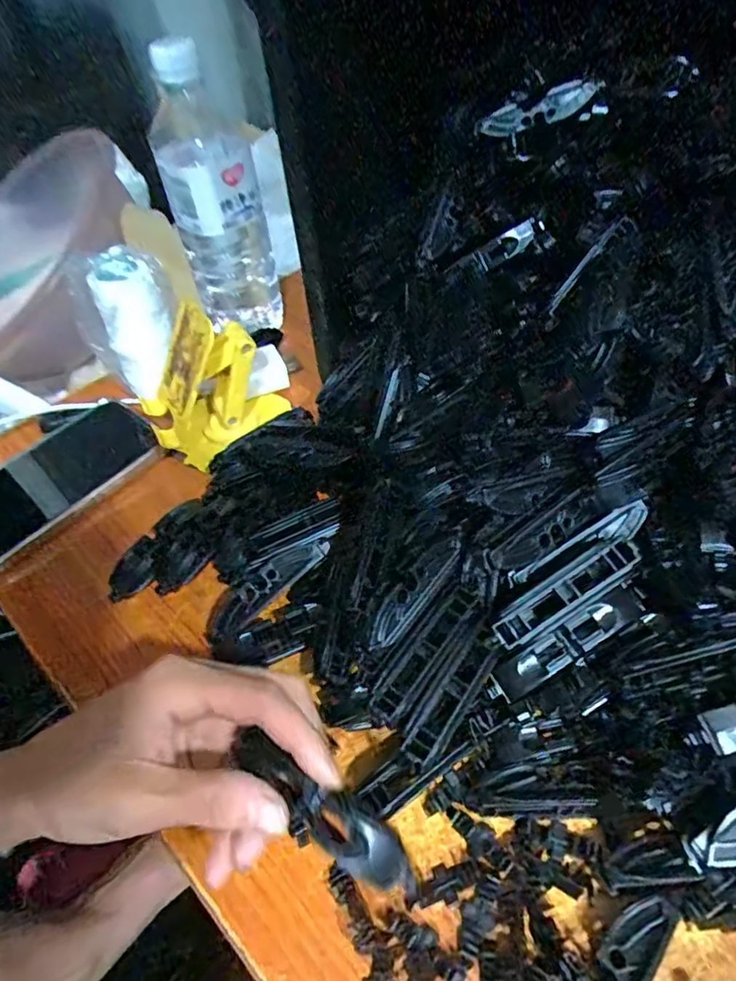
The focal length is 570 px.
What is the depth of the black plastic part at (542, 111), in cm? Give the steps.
Endpoints: (477, 131), (603, 86)
Real size ~ 8.9 cm
Apparent size = sqrt((603 - 477)**2 + (131 - 86)**2) = 134 px
Distance = focal length * real size / apparent size = 570 * 8.9 / 134 = 37.9 cm
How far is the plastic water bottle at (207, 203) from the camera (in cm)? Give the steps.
Endpoints: (168, 37), (256, 333)
Real size ~ 24.6 cm
Apparent size = sqrt((256 - 168)**2 + (333 - 37)**2) = 309 px
Distance = focal length * real size / apparent size = 570 * 24.6 / 309 = 45.4 cm
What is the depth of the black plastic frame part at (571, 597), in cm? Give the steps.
Endpoints: (498, 641), (635, 546)
Real size ~ 7.8 cm
Apparent size = sqrt((635 - 498)**2 + (641 - 546)**2) = 167 px
Distance = focal length * real size / apparent size = 570 * 7.8 / 167 = 26.6 cm
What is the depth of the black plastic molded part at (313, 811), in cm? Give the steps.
Endpoints: (233, 743), (416, 888)
Real size ~ 8.5 cm
Apparent size = sqrt((416 - 233)**2 + (888 - 743)**2) = 233 px
Distance = focal length * real size / apparent size = 570 * 8.5 / 233 = 20.8 cm
